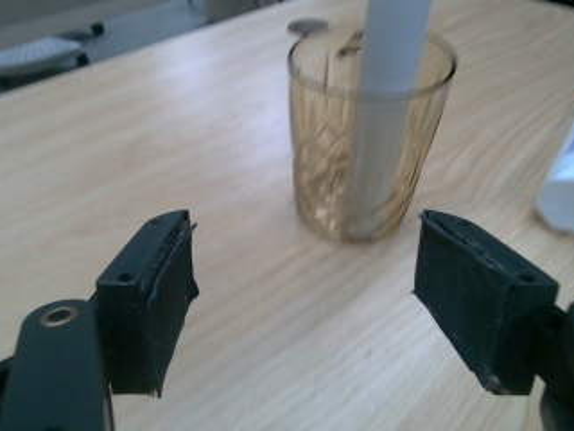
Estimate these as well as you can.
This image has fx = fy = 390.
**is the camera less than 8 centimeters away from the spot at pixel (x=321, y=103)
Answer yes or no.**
No

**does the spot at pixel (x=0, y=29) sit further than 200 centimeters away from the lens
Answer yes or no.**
No

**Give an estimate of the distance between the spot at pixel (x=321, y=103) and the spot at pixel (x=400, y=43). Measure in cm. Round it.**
~4 centimeters

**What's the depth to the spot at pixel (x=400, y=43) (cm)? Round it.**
~16 centimeters

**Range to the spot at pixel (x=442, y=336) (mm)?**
~197 millimeters

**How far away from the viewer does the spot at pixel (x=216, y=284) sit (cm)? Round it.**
~22 centimeters

